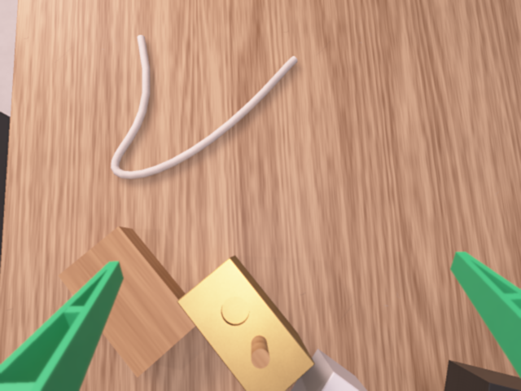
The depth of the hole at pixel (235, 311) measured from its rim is 0.2 inches.
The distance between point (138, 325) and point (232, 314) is 2.8 inches.
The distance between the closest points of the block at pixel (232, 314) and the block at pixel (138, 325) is 0.3 inches.
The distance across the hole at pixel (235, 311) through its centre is 0.6 inches.
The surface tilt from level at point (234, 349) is 0 deg.
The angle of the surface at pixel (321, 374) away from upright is 0 deg.
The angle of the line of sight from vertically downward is 9 deg.
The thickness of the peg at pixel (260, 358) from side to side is 0.3 inches.
